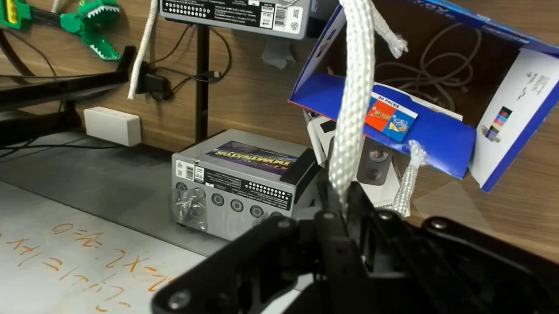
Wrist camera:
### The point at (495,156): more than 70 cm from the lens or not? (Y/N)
N

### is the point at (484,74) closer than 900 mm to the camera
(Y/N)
Y

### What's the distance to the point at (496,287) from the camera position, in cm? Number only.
10.2

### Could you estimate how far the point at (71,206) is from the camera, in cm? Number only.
66.1

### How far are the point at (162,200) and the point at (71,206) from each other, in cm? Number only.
17.5

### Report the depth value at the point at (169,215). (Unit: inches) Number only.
26.4

